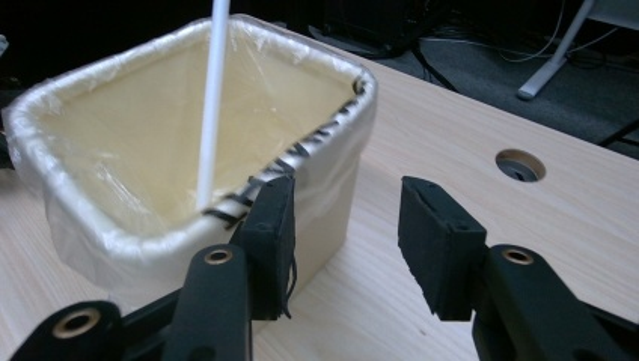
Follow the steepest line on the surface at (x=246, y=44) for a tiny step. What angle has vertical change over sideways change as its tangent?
65°

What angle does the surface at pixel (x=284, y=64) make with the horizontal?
86°

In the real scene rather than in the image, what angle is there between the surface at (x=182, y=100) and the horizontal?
86°

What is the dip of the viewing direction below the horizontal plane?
49°

